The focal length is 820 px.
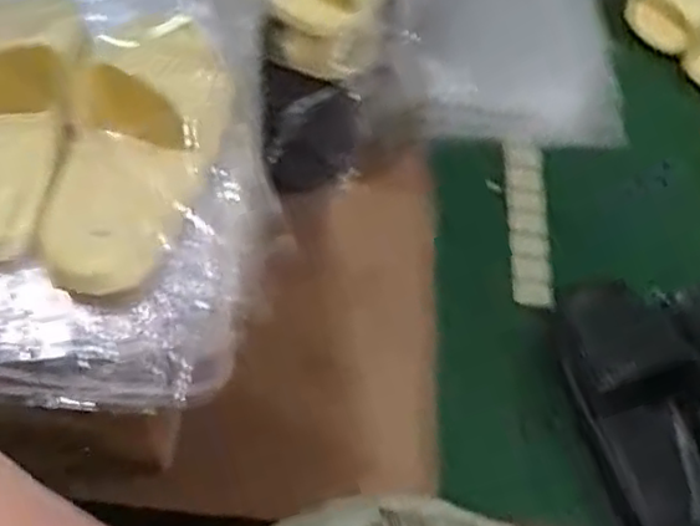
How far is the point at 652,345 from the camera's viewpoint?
0.874 metres

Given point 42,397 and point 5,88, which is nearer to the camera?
point 42,397

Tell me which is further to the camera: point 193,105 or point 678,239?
point 678,239

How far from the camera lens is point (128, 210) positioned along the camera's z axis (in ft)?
1.997

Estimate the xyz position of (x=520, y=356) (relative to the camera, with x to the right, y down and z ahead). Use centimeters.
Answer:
(18.4, 10.6, 93.4)

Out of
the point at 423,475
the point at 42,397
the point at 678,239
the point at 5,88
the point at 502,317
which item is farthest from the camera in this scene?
the point at 678,239

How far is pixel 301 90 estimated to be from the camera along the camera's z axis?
0.979 m

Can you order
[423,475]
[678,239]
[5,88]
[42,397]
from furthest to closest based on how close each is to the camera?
[678,239]
[423,475]
[5,88]
[42,397]

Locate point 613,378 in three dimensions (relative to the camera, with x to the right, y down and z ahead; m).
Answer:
(0.266, 0.122, 0.879)

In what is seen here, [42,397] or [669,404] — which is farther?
[669,404]

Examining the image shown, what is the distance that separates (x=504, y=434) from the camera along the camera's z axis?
0.904m

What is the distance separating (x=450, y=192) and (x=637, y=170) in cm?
24.2

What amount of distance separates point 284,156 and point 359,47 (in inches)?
5.88

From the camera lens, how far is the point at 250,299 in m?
0.626

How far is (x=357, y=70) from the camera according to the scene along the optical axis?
99.9 centimetres

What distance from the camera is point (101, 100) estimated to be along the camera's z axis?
0.618 m

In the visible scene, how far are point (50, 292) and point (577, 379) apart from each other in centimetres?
56.1

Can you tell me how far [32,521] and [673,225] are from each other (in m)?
0.979

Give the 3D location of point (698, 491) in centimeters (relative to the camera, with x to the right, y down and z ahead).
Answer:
(34.1, 23.0, 84.5)

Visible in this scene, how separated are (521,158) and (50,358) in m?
0.684

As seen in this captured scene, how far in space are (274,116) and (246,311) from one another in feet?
1.356

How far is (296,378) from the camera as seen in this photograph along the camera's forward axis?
2.688 ft

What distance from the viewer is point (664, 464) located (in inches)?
33.76
